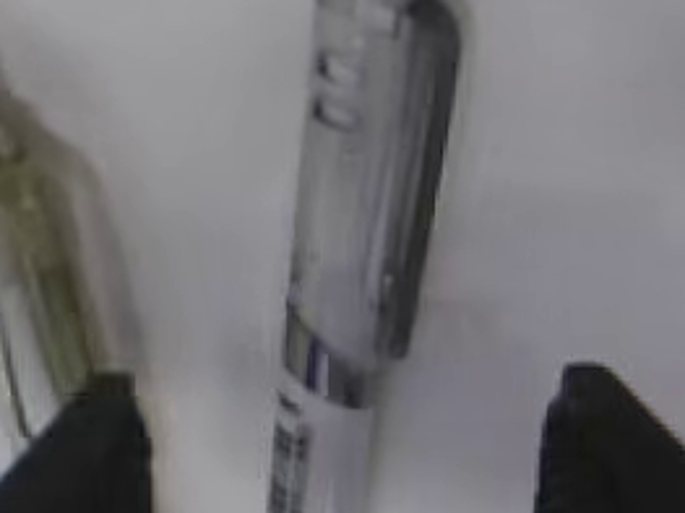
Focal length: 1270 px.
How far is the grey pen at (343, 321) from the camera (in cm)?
14.9
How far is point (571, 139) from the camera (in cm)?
14.0
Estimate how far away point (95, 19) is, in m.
0.145
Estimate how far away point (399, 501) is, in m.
0.159
